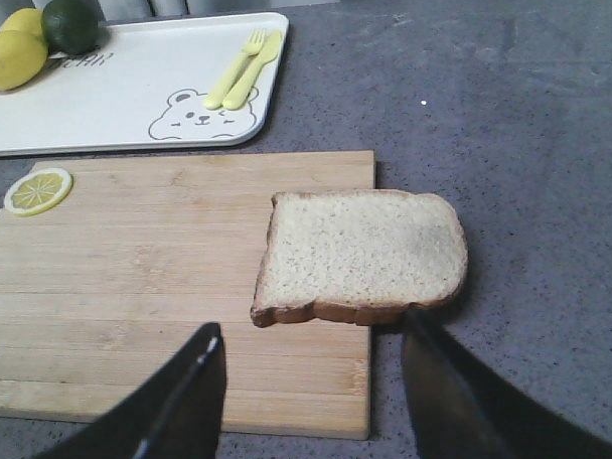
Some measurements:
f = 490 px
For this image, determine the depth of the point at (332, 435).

Approximately 28.2 cm.

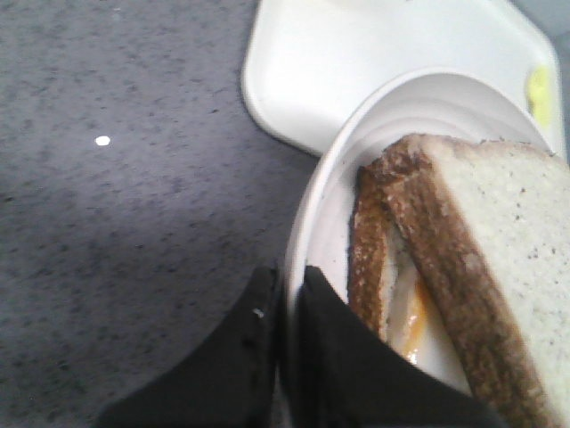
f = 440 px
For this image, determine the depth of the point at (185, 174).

Approximately 23.2 cm.

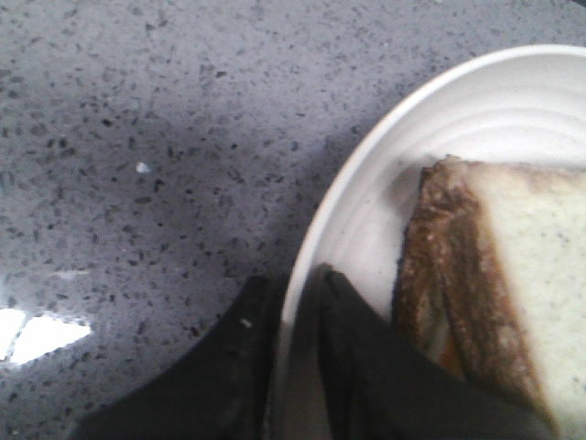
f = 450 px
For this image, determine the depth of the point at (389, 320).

Approximately 13.5 cm.

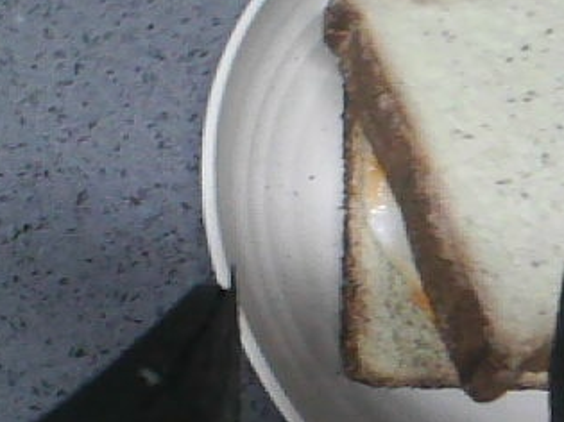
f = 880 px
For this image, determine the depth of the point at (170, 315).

Approximately 10.7 cm.

